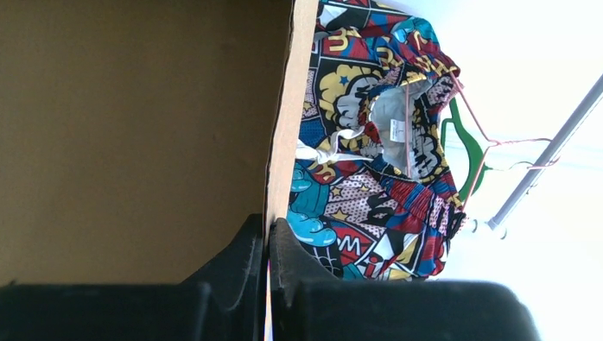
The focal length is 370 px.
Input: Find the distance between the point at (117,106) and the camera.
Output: 0.186 metres from the camera.
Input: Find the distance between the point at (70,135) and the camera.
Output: 0.185 metres from the camera.
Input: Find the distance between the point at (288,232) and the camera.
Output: 0.120 metres from the camera.
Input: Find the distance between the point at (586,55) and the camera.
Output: 0.652 metres from the camera.
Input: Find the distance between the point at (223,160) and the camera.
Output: 0.189 metres from the camera.
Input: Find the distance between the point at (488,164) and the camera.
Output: 0.611 metres from the camera.
